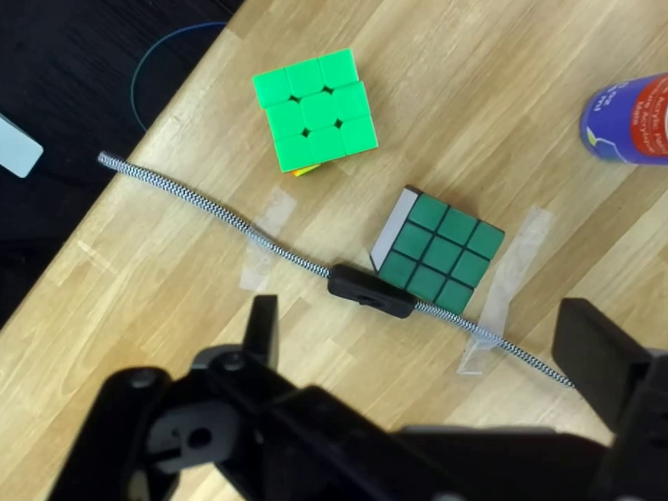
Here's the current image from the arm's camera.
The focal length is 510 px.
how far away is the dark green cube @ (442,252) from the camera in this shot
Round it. about 0.29m
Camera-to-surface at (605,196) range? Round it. about 0.34m
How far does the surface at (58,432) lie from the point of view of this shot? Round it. about 0.37m
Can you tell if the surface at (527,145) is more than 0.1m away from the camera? yep
